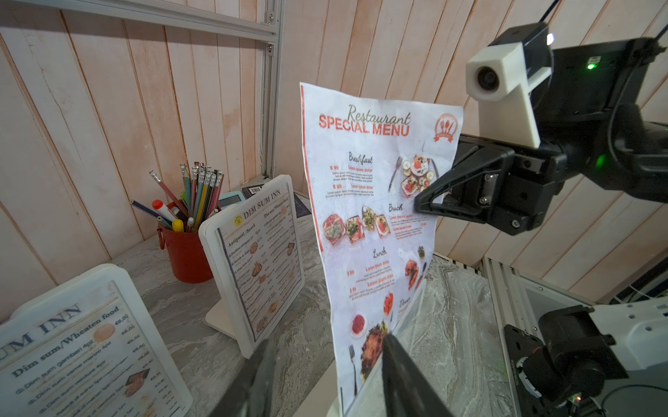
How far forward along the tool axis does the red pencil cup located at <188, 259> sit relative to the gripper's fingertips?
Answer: Depth-wise, along the approach, the red pencil cup located at <188, 259> lies in front of the fingers by 0.255m.
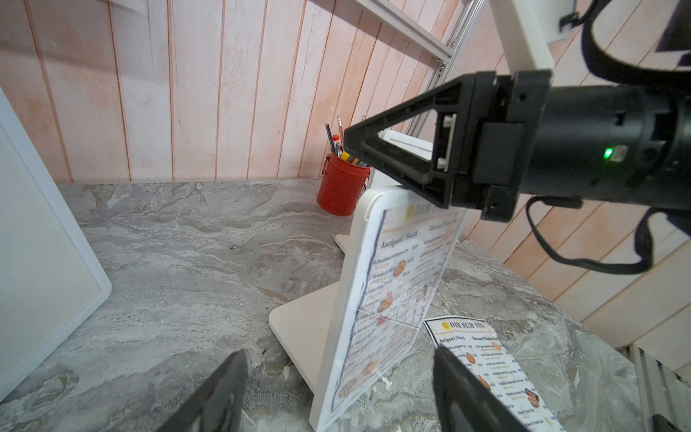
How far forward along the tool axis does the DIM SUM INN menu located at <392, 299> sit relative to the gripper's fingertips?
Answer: Depth-wise, along the approach, the DIM SUM INN menu located at <392, 299> lies in front of the fingers by 0.093m.
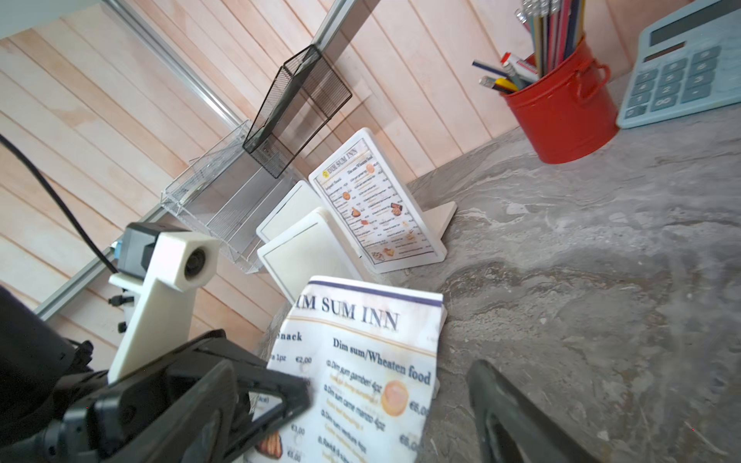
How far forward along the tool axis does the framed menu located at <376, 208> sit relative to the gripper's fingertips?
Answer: Depth-wise, along the approach, the framed menu located at <376, 208> lies in front of the fingers by 0.321m.
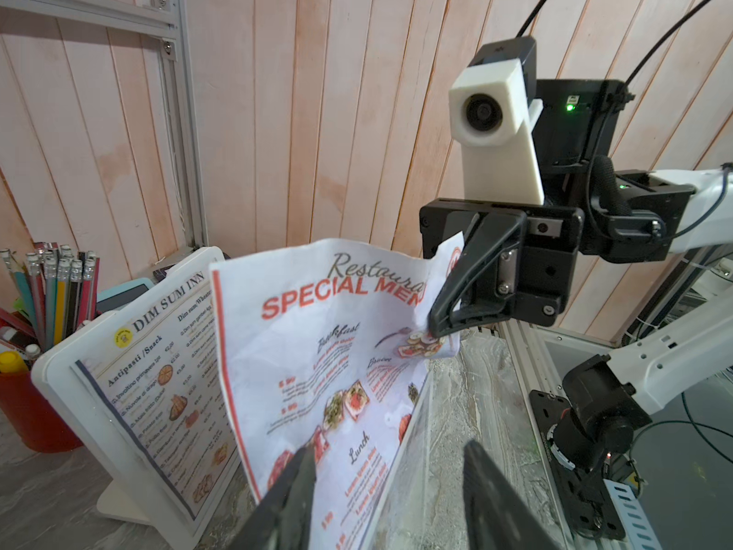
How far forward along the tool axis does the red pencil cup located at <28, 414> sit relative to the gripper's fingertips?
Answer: Depth-wise, along the approach, the red pencil cup located at <28, 414> lies in front of the fingers by 0.142m.
